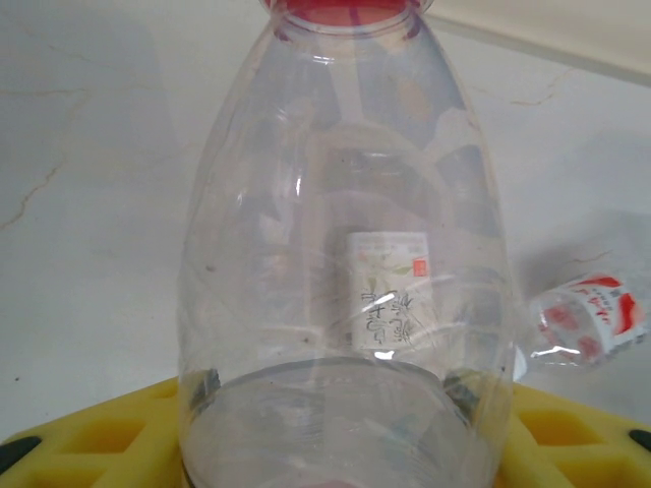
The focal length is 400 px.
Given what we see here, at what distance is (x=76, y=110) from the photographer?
30.3 cm

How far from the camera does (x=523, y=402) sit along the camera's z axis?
2.89 inches

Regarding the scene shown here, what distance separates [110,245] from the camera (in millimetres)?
283

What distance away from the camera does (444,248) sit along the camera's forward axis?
0.338 meters

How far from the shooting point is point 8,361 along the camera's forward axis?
0.250m

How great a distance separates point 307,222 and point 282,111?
0.333 ft

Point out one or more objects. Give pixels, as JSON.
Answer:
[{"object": "clear red-capped bottle", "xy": [346, 254]}]

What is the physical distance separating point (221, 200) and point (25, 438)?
0.829ft

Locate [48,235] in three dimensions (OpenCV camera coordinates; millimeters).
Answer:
(-193, -6, 275)

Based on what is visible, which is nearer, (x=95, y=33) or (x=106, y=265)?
(x=106, y=265)

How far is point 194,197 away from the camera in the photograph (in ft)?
1.002

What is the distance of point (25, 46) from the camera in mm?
308

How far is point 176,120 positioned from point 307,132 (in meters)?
0.107

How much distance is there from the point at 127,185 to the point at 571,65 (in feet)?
1.563

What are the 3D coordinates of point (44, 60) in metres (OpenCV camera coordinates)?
(-0.219, -0.142, 0.308)

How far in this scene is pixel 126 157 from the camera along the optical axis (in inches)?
11.90

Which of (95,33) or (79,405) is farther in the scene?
(95,33)

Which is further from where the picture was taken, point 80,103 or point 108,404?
point 80,103
